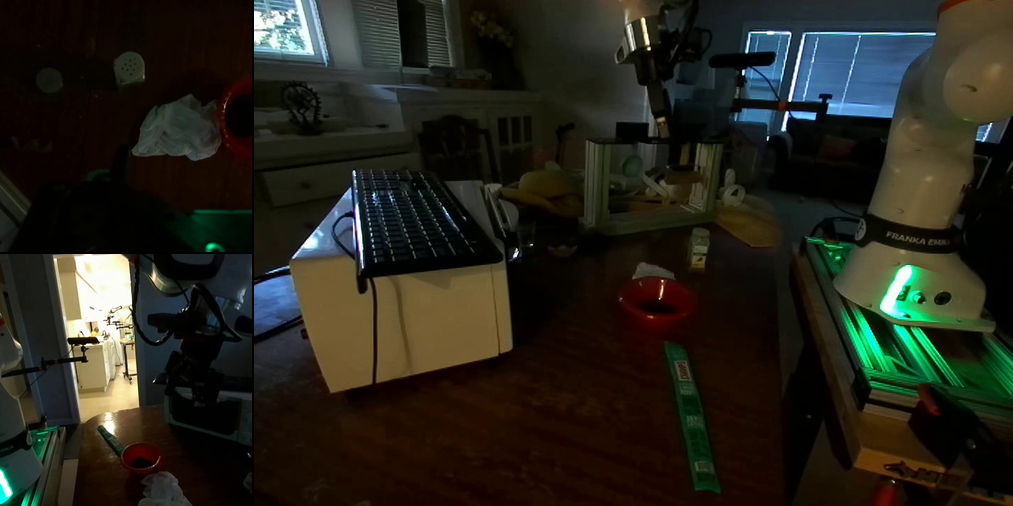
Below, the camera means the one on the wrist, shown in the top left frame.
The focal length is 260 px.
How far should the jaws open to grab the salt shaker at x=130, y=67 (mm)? The breadth of the salt shaker at x=130, y=67 is about 44 mm.
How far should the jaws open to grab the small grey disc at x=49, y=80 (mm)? The breadth of the small grey disc at x=49, y=80 is about 43 mm.
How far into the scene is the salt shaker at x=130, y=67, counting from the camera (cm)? Along the camera's viewing axis, the salt shaker at x=130, y=67 is 36.1 cm out.
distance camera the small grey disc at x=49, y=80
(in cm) The z-distance from the camera to the small grey disc at x=49, y=80 is 43.8 cm.
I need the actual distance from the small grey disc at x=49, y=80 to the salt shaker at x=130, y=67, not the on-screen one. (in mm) Measured in 3D, the distance from the small grey disc at x=49, y=80 to the salt shaker at x=130, y=67 is 164 mm.
